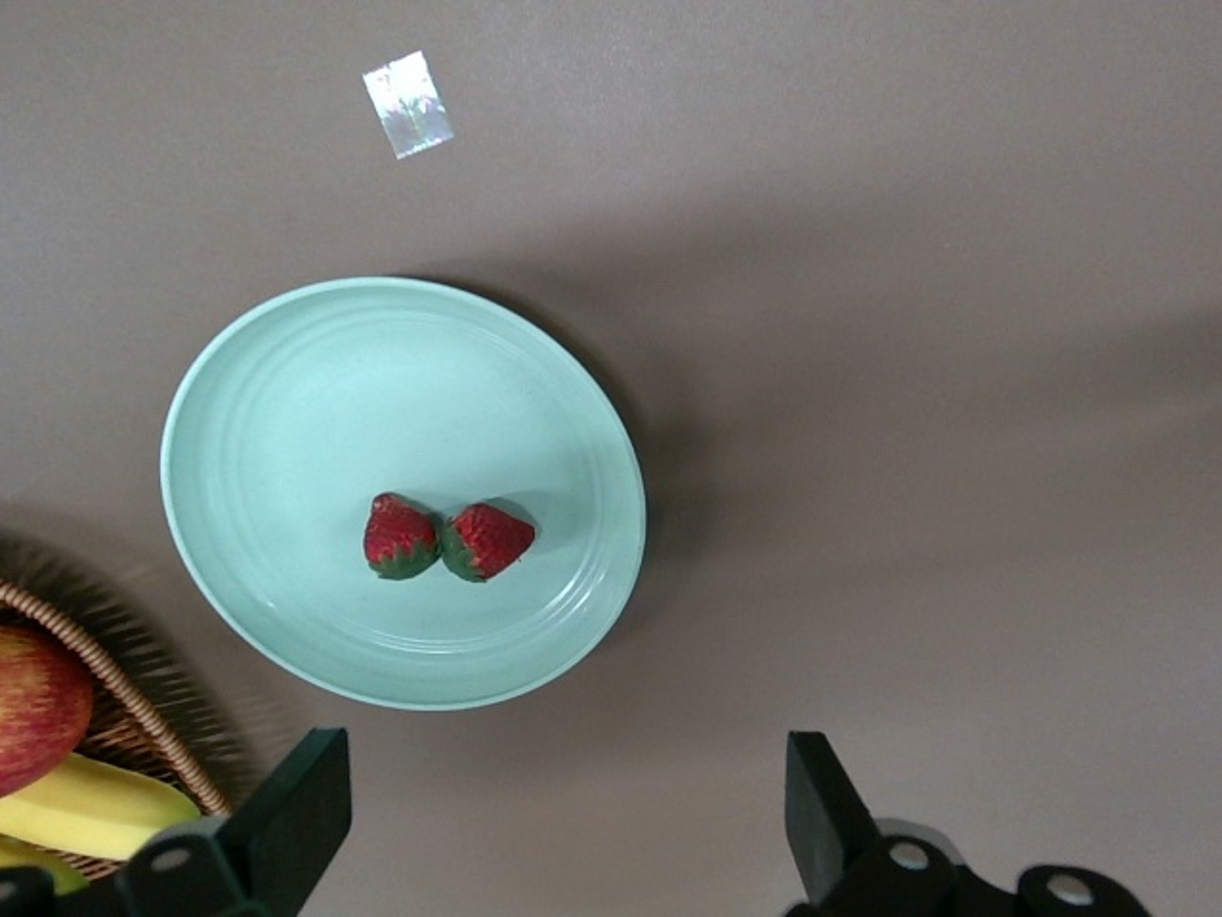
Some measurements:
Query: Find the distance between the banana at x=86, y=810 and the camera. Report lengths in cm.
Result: 34.4 cm
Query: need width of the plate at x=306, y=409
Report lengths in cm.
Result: 19.5 cm
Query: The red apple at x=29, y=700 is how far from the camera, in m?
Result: 0.309 m
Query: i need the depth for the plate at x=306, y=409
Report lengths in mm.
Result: 309 mm
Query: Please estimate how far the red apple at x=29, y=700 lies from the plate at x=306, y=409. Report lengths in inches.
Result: 6.7 in
